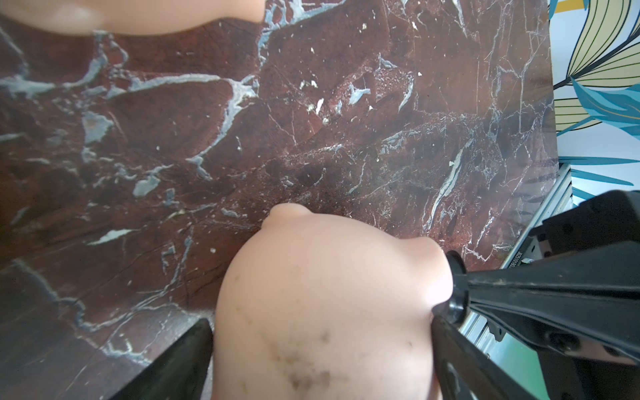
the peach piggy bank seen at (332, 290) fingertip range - 0.03 metres
